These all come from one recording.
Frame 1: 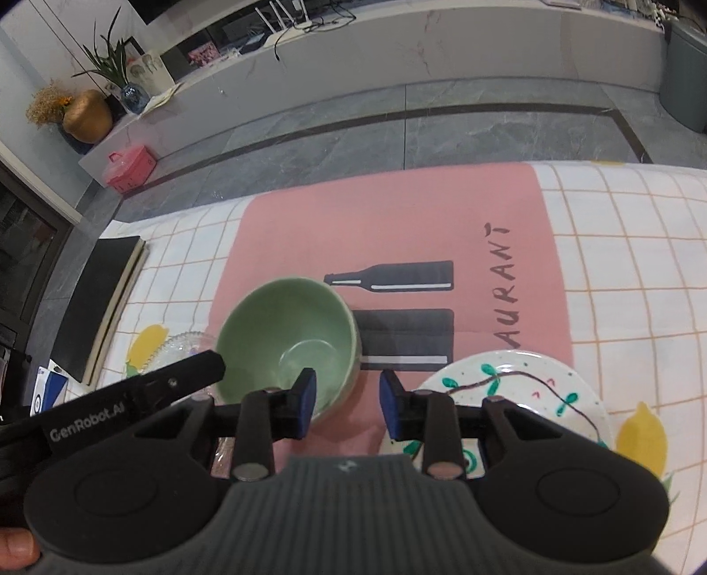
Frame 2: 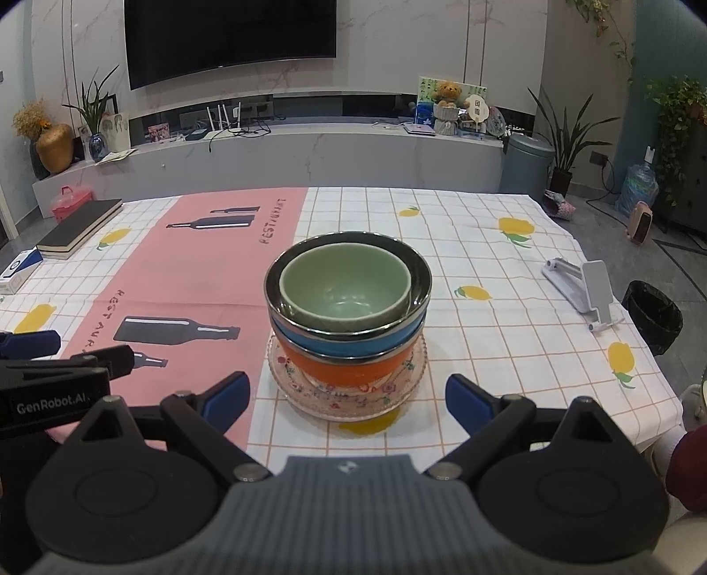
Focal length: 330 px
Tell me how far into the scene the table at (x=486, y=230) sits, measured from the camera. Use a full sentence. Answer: The depth of the table at (x=486, y=230) is 54.5 centimetres.
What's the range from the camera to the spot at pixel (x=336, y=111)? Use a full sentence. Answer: The distance from the camera to the spot at pixel (x=336, y=111) is 166.5 centimetres.
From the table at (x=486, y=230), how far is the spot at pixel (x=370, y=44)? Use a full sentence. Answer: distance from the table at (x=486, y=230) to the spot at pixel (x=370, y=44) is roughly 146.7 centimetres
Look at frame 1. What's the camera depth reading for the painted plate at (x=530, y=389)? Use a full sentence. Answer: Relative to the camera, the painted plate at (x=530, y=389) sits at a depth of 17.3 centimetres.
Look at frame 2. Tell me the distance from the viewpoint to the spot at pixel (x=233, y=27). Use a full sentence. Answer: The spot at pixel (x=233, y=27) is at a depth of 118.6 centimetres.
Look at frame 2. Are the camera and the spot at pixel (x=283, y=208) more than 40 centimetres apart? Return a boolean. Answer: True
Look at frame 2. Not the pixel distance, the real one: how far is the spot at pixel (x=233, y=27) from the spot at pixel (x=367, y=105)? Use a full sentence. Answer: Going straight from the spot at pixel (x=233, y=27) to the spot at pixel (x=367, y=105) covers 87.8 centimetres.
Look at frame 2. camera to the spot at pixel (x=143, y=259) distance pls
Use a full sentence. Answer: From the lens, the spot at pixel (x=143, y=259) is about 47.3 centimetres away.
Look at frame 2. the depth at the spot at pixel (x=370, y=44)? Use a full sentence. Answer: The image puts the spot at pixel (x=370, y=44) at a depth of 136.5 centimetres.
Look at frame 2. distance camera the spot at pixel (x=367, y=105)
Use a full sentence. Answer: The distance between the lens and the spot at pixel (x=367, y=105) is 164.2 centimetres.
